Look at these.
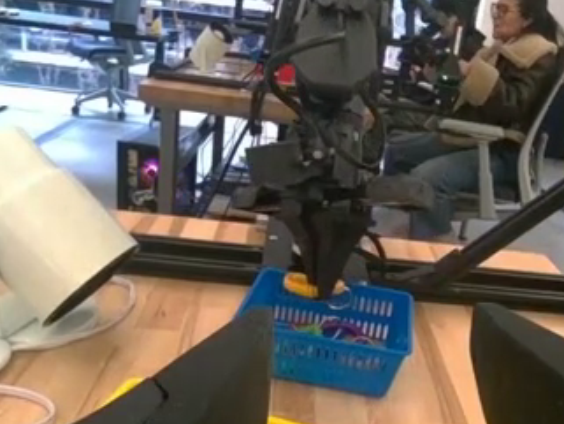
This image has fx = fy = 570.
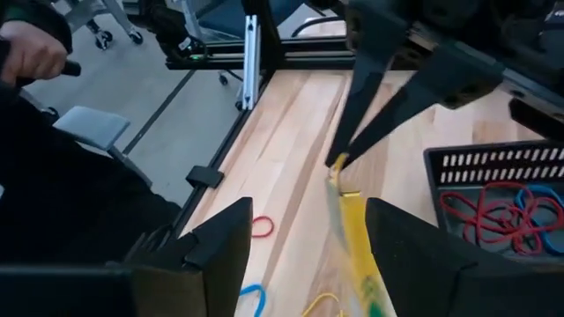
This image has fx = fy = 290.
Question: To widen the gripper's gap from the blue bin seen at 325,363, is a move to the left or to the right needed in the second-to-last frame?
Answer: Right

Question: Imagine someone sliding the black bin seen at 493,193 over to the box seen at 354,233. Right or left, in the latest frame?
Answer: Left

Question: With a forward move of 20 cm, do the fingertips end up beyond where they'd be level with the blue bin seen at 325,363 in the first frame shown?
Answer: No

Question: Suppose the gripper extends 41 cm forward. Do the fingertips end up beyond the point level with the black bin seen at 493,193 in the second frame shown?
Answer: Yes

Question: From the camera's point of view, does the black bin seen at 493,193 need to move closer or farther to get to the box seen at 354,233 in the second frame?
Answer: Closer

